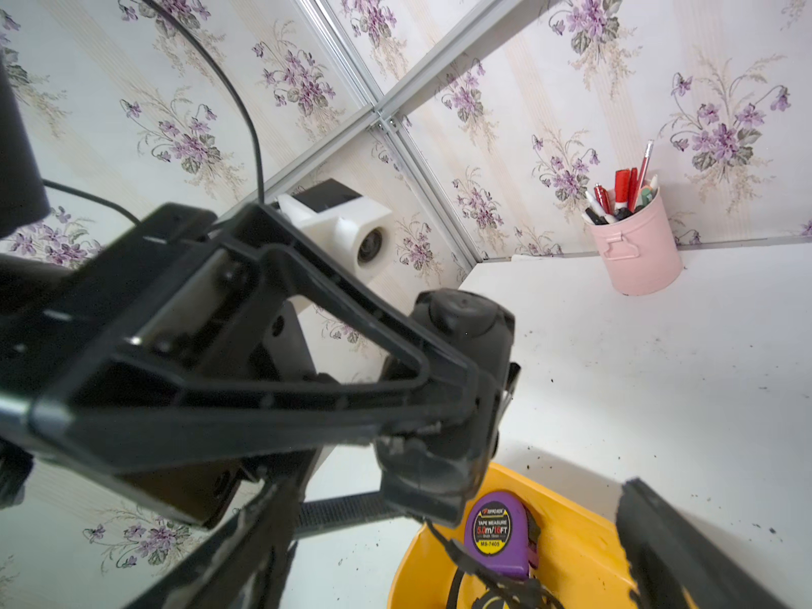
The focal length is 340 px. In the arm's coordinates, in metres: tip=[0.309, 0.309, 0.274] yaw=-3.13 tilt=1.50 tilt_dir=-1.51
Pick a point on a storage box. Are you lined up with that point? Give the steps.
Storage box: at (581, 549)
Spot straight below the gripper: below the image
Gap right in the image ≈ -0.034 m
Gap up in the image ≈ 0.098 m
Image right, in the arm's axes = (cos(yaw), sin(yaw)) = (cos(-3.13), sin(-3.13)) = (-1.000, -0.012)
Image up, in the arm's axes = (-sin(yaw), cos(yaw)) = (0.012, -1.000)
Move = gap right · image right + gap up · image up = -0.034 · (-1.000, -0.012) + 0.098 · (0.012, -1.000) = (0.035, -0.098) m
Target = tip + move = (0.309, 0.309) + (0.035, -0.098) = (0.344, 0.211) m
Length of the move = √(0.035² + (-0.098)²) = 0.104 m
Lined up (within 0.02 m)? 0.104 ≥ 0.02, so no
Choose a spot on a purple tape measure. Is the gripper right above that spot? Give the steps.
Purple tape measure: at (497, 527)
Spot straight below the gripper: below the image
Gap right in the image ≈ -0.098 m
Gap up in the image ≈ 0.118 m
Image right, in the arm's axes = (cos(yaw), sin(yaw)) = (cos(-3.13), sin(-3.13)) = (-1.000, -0.012)
Image up, in the arm's axes = (-sin(yaw), cos(yaw)) = (0.012, -1.000)
Move = gap right · image right + gap up · image up = -0.098 · (-1.000, -0.012) + 0.118 · (0.012, -1.000) = (0.099, -0.117) m
Target = tip + move = (0.309, 0.309) + (0.099, -0.117) = (0.408, 0.192) m
Length of the move = √(0.099² + (-0.117)²) = 0.153 m
Lined up (within 0.02 m)? 0.153 ≥ 0.02, so no
